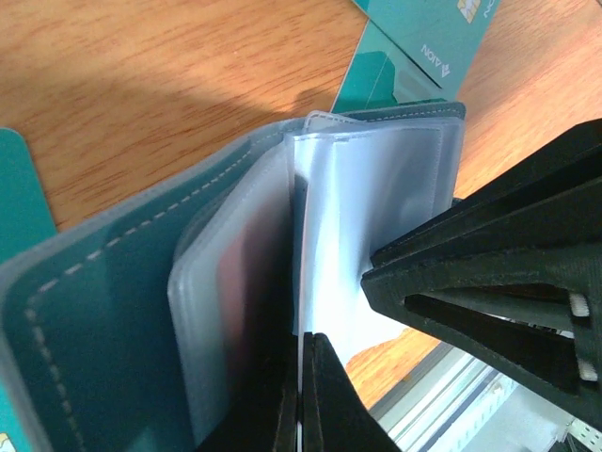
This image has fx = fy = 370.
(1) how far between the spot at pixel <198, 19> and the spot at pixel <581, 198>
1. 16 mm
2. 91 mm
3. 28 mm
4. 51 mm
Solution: 2. 91 mm
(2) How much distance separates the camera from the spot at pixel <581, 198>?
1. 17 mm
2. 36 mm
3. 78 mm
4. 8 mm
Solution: 3. 78 mm
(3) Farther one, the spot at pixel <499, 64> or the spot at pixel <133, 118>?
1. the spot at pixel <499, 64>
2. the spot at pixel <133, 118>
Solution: 1. the spot at pixel <499, 64>
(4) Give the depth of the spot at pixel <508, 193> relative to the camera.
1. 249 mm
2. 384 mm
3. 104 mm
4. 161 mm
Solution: 3. 104 mm
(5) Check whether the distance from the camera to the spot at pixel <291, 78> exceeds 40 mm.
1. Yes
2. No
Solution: 1. Yes
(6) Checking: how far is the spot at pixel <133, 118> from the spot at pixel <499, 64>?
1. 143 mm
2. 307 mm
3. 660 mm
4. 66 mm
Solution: 1. 143 mm
